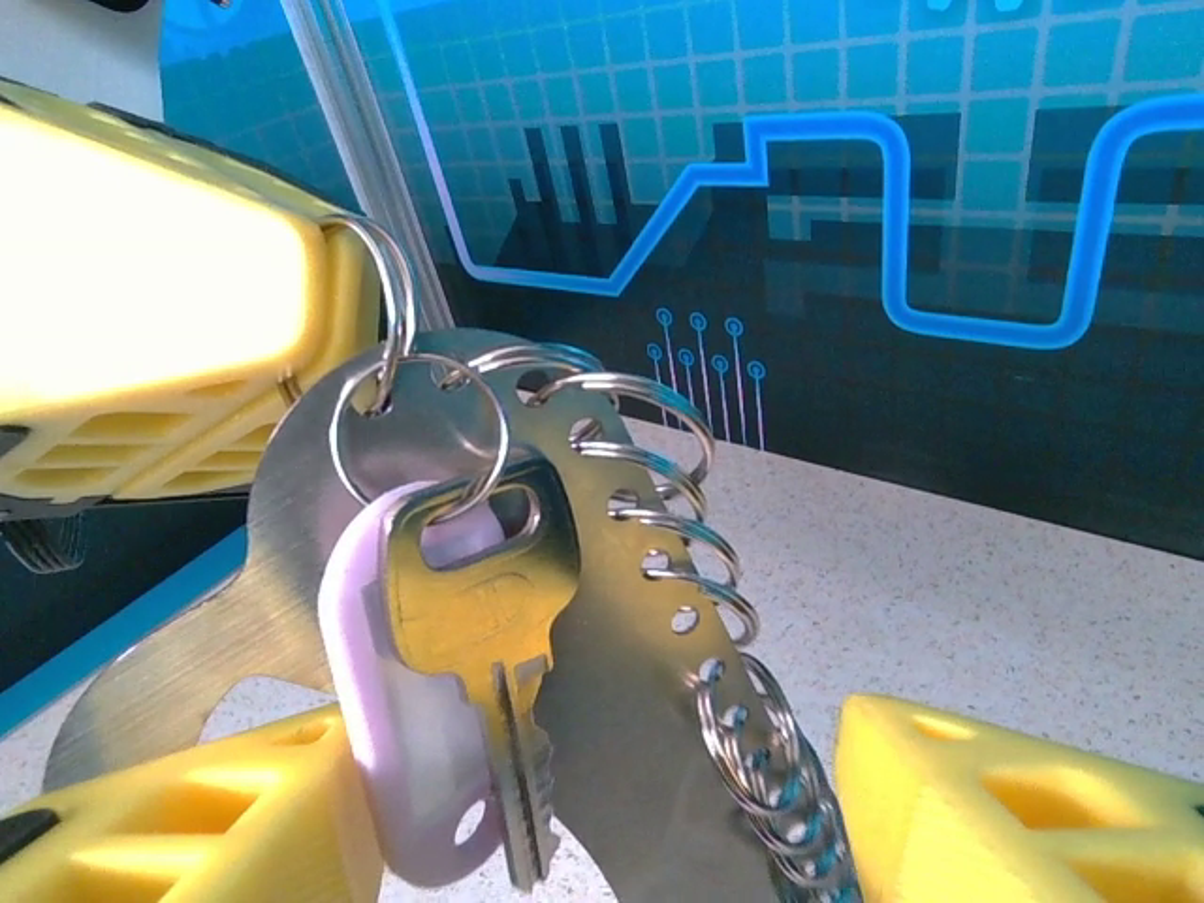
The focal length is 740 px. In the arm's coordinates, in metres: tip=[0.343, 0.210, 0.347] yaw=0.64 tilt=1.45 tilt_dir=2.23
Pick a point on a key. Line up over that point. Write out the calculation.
Key: pixel (475, 619)
Spot straight below the gripper: (623, 759)
Gap right in the picture ≈ -0.010 m
Gap up in the picture ≈ -0.002 m
Picture right, in the arm's axes = (cos(yaw), sin(yaw)) = (cos(0.64), sin(0.64)) = (0.802, 0.597)
Picture up, in the arm's axes = (-sin(yaw), cos(yaw)) = (-0.597, 0.802)
Move = gap right × picture right + gap up × picture up = -0.010 × (0.802, 0.597) + (-0.002) × (-0.597, 0.802) = (-0.007, -0.008) m
New position = tip + move = (0.343, 0.210) + (-0.007, -0.008) = (0.336, 0.202) m
Length of the move = √((-0.007)² + (-0.008)²) = 0.011 m
Lined up before the move (within 0.02 m)? 0.011 < 0.02, so yes
